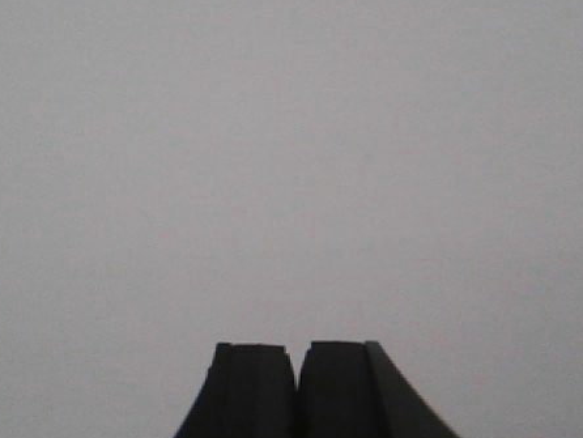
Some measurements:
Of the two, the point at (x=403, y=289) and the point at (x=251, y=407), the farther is the point at (x=403, y=289).
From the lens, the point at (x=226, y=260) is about 81.0cm away.
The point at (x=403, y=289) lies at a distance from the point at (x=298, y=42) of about 33.6cm.
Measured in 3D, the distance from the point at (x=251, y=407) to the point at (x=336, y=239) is 72.7cm.
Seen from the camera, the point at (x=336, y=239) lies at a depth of 81.6cm.
